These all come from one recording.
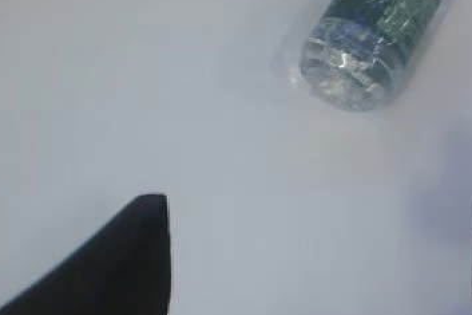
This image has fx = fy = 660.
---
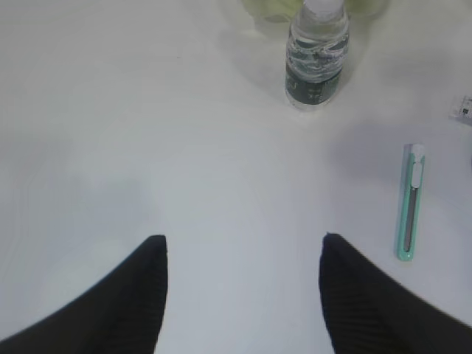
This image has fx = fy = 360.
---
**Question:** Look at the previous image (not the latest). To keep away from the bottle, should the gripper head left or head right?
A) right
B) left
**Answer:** B) left

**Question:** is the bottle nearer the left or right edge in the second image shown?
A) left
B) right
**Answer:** B) right

